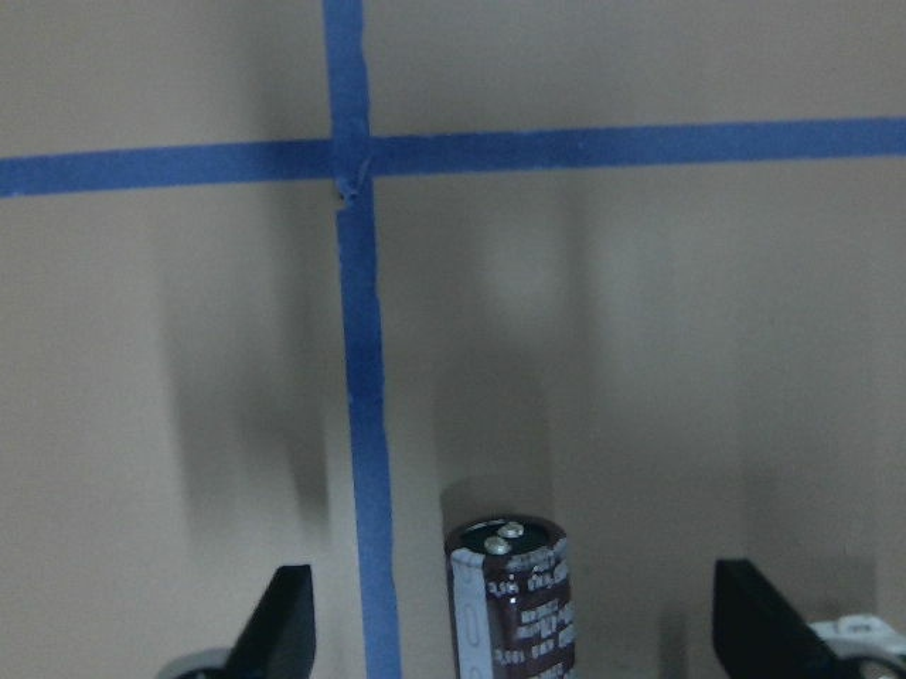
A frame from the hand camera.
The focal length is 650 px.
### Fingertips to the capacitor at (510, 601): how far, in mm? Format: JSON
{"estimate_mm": 12}

